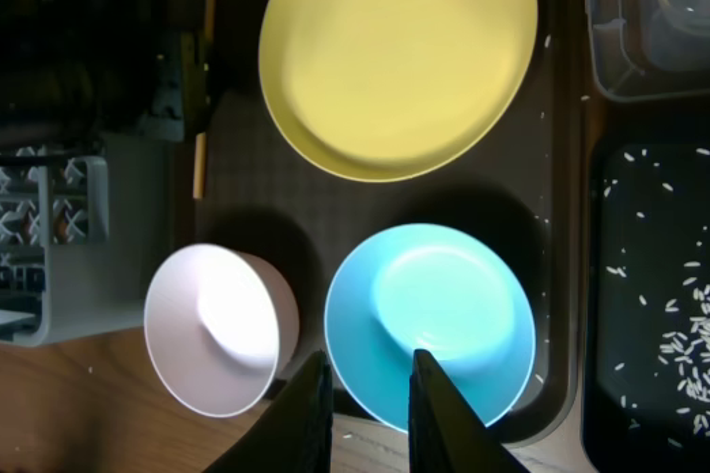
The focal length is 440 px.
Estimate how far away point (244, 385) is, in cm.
33.2
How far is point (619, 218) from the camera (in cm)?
24.8
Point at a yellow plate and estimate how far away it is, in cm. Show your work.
Pixel: (393, 59)
Opposite edges: (261, 82), (520, 82)
Size in the image = 520 - 261 = 259 px
True size ≈ 17.6 cm
Depth = focal length × true size / size in the image = 440 × 17.6 / 259 = 29.9 cm
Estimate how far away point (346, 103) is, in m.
0.308
